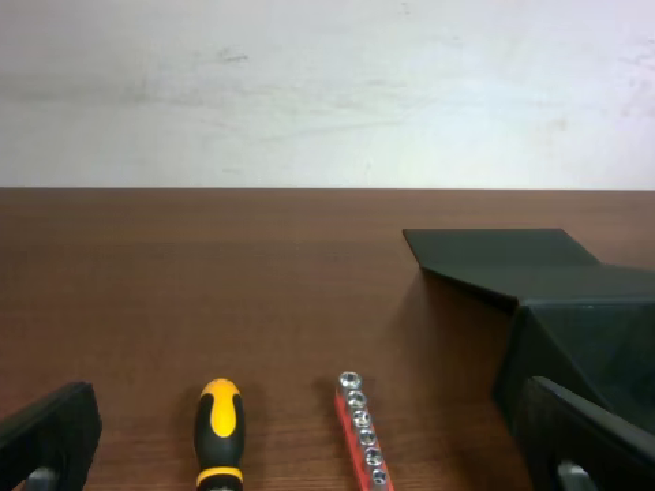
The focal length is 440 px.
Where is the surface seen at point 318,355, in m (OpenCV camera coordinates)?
(-0.007, 0.086, 0.345)

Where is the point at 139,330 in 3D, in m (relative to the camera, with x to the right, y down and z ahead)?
(-0.152, 0.069, 0.353)

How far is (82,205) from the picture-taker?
537 mm

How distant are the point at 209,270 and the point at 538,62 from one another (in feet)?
1.604

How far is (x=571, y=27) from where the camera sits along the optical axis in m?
0.561

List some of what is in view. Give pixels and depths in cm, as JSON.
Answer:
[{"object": "yellow-black screwdriver", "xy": [219, 430], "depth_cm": 24.6}, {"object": "red socket rail", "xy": [360, 435], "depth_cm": 26.0}]

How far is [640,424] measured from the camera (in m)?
0.307

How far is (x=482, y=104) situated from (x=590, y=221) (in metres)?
0.210

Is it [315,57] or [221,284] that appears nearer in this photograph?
[221,284]

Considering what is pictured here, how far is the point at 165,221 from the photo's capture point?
0.513 m

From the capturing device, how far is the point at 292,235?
507 millimetres

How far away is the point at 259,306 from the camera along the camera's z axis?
1.286 ft

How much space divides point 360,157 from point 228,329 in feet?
1.110

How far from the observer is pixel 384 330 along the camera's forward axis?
1.229 ft

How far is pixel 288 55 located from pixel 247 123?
0.321ft

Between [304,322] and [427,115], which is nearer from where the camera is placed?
[304,322]

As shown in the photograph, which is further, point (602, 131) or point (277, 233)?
point (602, 131)

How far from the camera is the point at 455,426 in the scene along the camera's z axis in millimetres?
296
